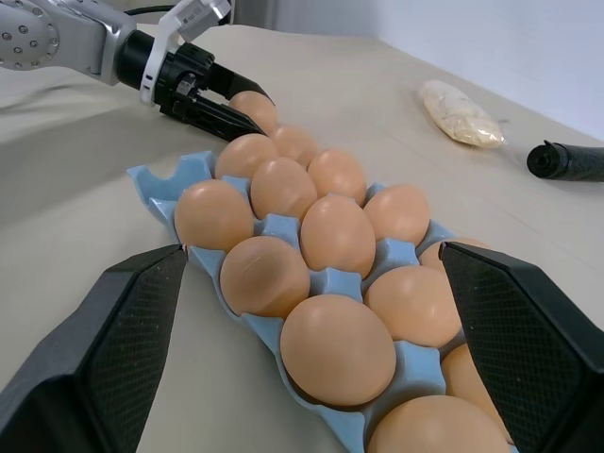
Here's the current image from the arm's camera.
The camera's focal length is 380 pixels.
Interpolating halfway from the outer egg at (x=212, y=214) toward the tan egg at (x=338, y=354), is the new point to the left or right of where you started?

right

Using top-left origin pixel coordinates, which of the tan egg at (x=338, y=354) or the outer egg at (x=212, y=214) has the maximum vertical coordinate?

the tan egg

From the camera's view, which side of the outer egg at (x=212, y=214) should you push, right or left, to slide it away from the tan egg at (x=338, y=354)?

right

